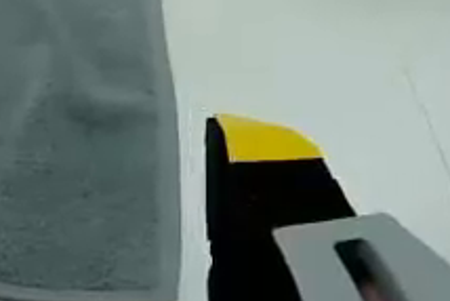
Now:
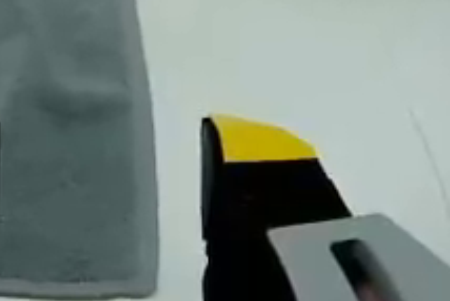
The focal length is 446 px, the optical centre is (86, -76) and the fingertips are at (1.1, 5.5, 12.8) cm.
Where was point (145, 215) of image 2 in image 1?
[167, 226]
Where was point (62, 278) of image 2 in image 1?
[82, 287]
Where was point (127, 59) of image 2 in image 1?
[153, 69]
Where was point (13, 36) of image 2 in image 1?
[37, 42]
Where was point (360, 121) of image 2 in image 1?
[379, 133]
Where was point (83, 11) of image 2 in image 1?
[103, 17]
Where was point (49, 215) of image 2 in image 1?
[70, 224]
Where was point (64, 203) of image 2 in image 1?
[85, 211]
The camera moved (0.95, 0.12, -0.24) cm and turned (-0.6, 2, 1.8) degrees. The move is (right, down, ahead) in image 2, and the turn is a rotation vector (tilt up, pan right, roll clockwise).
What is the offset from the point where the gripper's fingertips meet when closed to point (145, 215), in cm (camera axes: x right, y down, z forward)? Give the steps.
Match in image 1: (167, 226)
Lens distortion: too large to triangulate
Depth by eye: about 19.7 cm
Right of the camera: about 3.1 cm
Down from the camera: about 15.4 cm
Offset = (right, down, depth) - fingertips = (3.1, 15.4, 19.7) - (1.1, 5.5, 12.8) = (2.0, 9.9, 6.9) cm
Would the fingertips close on that exact spot? no
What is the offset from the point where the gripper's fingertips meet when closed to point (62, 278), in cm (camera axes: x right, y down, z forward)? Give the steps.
Match in image 1: (82, 287)
Lens distortion: too large to triangulate
Depth by eye: about 16.5 cm
Right of the camera: about -1.2 cm
Down from the camera: about 17.2 cm
Offset = (right, down, depth) - fingertips = (-1.2, 17.2, 16.5) - (1.1, 5.5, 12.8) = (-2.3, 11.7, 3.7) cm
Would the fingertips close on that exact spot? no
